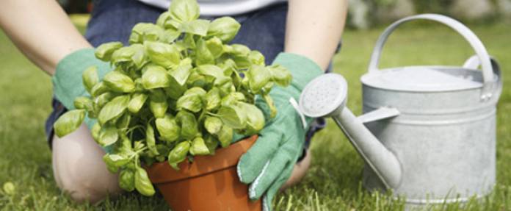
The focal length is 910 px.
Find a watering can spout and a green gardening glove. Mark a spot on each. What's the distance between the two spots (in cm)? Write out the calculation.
Watering can spout: pixel (352, 126), depth ≈ 140.9 cm
Green gardening glove: pixel (73, 77), depth ≈ 148.1 cm
Gap in the image plane ≈ 45.3 cm
Depth gap = 148.1 − 140.9 = 7.2 cm
Total distance = √(gap in the image plane² + depth gap²) = √(45.3² + 7.2²) = 45.9 cm
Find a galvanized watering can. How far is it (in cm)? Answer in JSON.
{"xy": [420, 123], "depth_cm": 146.6}
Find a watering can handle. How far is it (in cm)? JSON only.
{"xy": [459, 30], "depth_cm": 144.7}
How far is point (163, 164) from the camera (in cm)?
130.2
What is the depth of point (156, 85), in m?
1.202
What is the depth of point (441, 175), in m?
1.484
